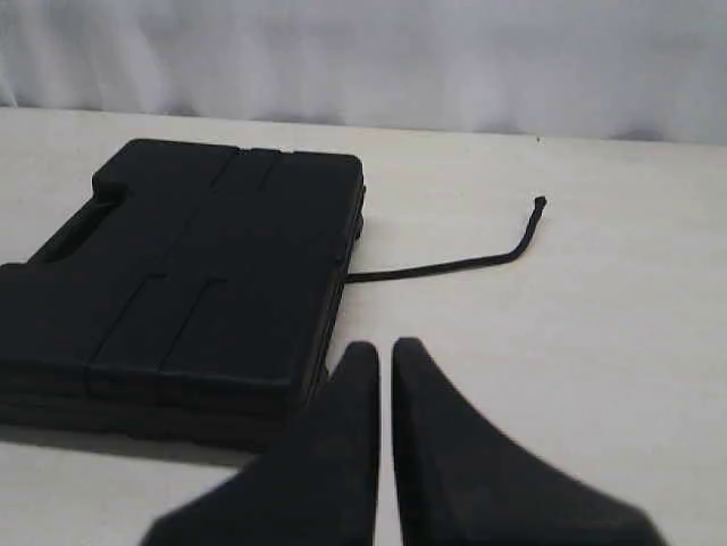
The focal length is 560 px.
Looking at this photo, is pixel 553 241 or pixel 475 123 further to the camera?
pixel 475 123

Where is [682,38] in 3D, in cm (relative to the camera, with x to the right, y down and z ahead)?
(31.9, -21.1, 56.3)

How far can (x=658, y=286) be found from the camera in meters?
0.424

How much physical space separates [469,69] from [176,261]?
1.318 feet

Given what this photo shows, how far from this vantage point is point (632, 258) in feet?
1.479

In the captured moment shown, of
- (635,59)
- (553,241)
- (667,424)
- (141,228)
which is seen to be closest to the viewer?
(667,424)

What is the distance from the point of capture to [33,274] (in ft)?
1.090

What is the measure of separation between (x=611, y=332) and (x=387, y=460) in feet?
0.594

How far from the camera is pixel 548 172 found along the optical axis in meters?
0.566

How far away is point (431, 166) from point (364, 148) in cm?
7.9

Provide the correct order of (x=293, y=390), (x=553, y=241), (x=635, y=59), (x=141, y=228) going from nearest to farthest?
(x=293, y=390) → (x=141, y=228) → (x=553, y=241) → (x=635, y=59)

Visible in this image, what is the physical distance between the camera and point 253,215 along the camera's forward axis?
386mm

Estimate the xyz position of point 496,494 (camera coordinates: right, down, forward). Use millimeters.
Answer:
(14, 26, 61)

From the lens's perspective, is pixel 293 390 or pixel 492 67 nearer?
pixel 293 390

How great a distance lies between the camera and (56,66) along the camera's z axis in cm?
66.5

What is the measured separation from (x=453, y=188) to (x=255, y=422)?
1.065ft

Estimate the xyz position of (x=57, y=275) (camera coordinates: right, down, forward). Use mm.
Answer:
(-179, 15, 333)

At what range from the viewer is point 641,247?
0.464 m

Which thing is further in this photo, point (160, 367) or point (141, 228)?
point (141, 228)

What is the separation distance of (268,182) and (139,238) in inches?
4.09

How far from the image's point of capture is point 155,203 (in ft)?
1.305

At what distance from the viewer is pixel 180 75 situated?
25.67 inches

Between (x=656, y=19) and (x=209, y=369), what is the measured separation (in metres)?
0.541
